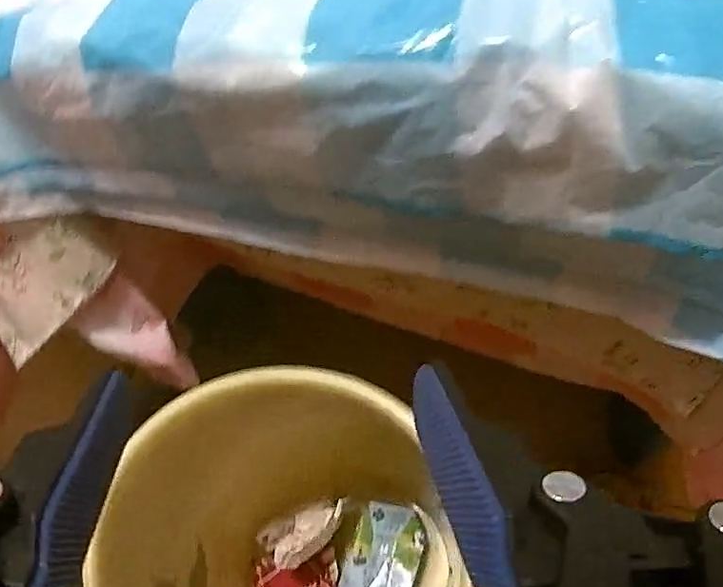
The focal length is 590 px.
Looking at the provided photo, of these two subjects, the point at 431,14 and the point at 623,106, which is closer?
the point at 623,106

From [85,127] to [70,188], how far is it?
0.201ft

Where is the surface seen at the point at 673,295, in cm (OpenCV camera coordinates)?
(12.5, 0.4, 20.9)

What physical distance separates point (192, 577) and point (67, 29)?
1.212ft

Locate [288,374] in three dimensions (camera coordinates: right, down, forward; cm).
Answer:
(-4.0, 4.5, 31.9)

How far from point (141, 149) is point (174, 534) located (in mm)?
263

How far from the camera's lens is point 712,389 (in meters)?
0.26

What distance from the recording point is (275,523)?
1.551 feet

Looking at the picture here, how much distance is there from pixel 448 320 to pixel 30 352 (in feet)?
0.87

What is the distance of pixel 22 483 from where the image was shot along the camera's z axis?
7.6 centimetres

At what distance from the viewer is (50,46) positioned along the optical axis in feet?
0.75

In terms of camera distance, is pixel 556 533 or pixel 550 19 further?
pixel 550 19

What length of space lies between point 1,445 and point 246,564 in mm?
227

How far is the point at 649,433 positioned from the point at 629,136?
396 millimetres

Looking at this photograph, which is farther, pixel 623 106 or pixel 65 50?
pixel 65 50

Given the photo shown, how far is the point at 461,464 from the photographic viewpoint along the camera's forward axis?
0.311 feet

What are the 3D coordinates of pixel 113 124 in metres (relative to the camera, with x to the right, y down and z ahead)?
(-0.112, -0.077, 0.243)

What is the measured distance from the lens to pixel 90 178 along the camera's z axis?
0.946ft

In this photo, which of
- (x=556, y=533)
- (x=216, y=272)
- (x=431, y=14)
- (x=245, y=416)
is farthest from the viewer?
(x=216, y=272)

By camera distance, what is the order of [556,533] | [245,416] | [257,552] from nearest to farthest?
[556,533] < [245,416] < [257,552]

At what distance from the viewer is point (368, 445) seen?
415 mm

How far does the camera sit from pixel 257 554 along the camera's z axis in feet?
1.55

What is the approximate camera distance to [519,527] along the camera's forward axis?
7.7cm
